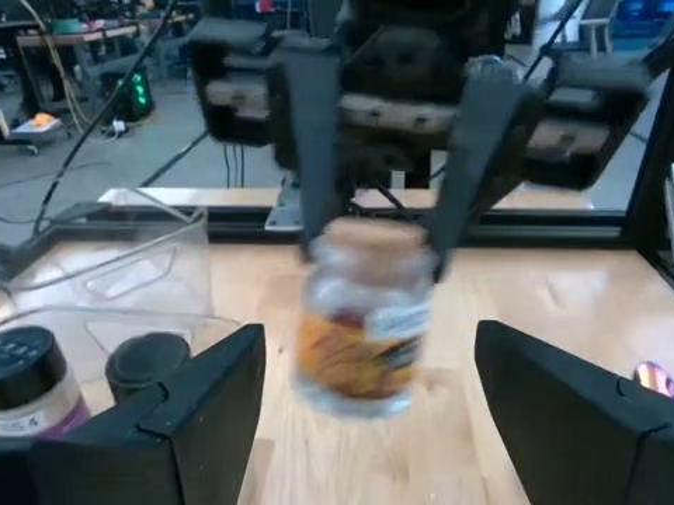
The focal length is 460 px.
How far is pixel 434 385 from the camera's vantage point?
14.29 inches

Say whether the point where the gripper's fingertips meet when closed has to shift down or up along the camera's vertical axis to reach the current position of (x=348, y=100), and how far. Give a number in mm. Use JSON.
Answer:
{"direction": "up", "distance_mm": 85}

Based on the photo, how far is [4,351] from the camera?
238mm

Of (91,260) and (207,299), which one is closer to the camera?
(207,299)

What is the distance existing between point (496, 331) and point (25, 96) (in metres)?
4.694

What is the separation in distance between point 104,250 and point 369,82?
491 mm

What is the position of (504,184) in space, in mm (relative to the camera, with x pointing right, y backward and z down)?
(73, -198, -29)

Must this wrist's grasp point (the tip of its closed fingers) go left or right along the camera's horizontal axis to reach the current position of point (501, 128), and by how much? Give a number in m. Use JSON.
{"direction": "right", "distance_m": 0.051}

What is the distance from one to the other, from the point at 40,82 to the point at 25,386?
15.221ft

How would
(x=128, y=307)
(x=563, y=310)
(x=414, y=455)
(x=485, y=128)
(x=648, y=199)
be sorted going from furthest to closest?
(x=648, y=199), (x=563, y=310), (x=128, y=307), (x=414, y=455), (x=485, y=128)

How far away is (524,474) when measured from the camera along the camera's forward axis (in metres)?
0.086

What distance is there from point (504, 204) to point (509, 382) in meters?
0.580

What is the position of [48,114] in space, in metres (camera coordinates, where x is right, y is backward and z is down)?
(-2.518, -3.878, -1.206)

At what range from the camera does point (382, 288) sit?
0.132 meters

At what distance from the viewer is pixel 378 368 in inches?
5.34

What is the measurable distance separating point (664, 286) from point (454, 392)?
277mm

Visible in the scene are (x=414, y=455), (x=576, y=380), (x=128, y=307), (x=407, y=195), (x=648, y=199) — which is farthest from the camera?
(x=407, y=195)

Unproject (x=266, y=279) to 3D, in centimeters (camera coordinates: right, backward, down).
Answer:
(-7.8, -49.9, 3.0)

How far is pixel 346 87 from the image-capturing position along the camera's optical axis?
0.195 meters

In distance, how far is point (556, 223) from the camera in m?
0.568

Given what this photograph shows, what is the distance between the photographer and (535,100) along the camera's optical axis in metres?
0.169

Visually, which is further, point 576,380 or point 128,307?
point 128,307

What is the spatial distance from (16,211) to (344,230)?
0.551 meters

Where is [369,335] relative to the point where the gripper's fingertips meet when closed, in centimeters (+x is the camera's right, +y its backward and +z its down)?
(0.2, -2.2, 0.4)

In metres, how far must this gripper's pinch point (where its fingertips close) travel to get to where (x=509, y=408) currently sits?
0.035

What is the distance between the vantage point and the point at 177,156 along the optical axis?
3.234m

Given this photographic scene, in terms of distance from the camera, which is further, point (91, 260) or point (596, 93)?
point (91, 260)
